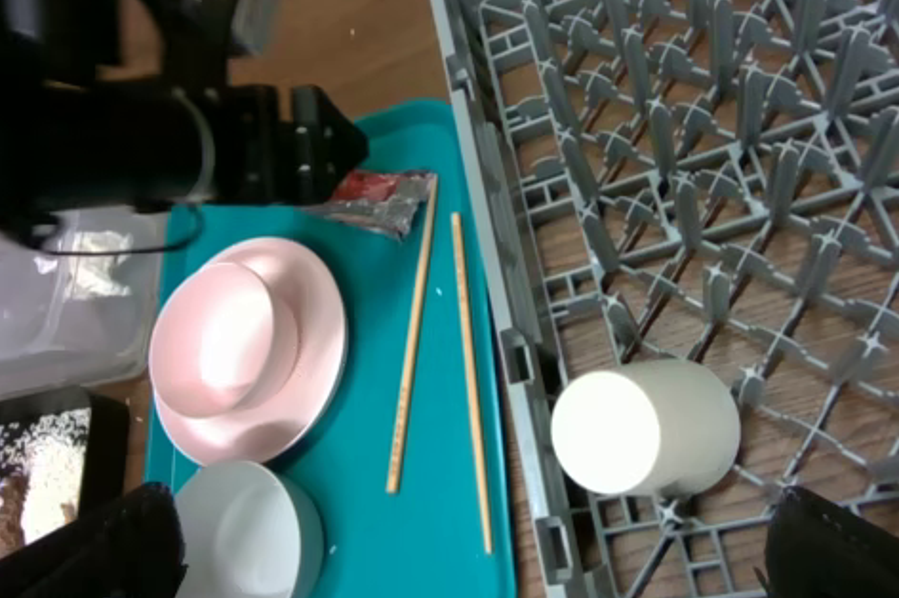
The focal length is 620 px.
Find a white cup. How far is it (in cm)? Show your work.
Pixel: (648, 412)
Opposite edges: (645, 362), (645, 494)
Size in the image = 494 - 362 = 132 px
True size: about 6.1 cm
Distance = focal length * true size / size in the image = 620 * 6.1 / 132 = 28.7 cm
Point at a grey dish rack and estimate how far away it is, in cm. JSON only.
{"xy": [698, 69], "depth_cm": 42.0}
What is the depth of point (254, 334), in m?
0.481
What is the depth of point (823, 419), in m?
0.340
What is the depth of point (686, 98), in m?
0.434
